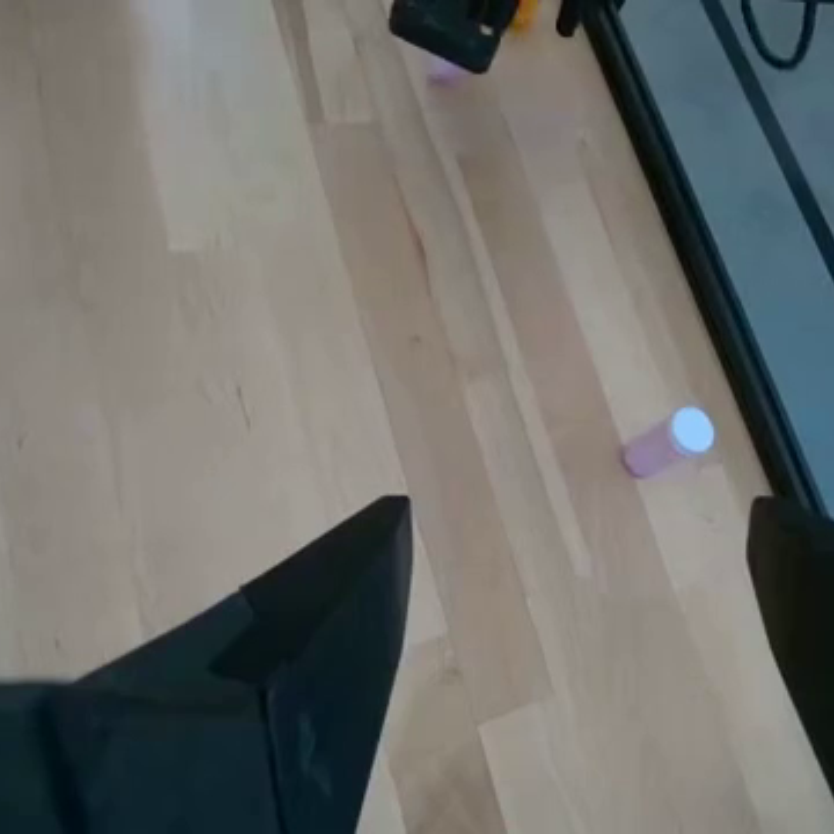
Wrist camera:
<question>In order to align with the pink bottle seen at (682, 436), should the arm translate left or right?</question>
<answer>right</answer>
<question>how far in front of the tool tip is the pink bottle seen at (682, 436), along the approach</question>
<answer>It's 0.290 m.</answer>
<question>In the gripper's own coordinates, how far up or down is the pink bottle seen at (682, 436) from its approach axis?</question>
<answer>It's 0.102 m down in the gripper's frame.</answer>
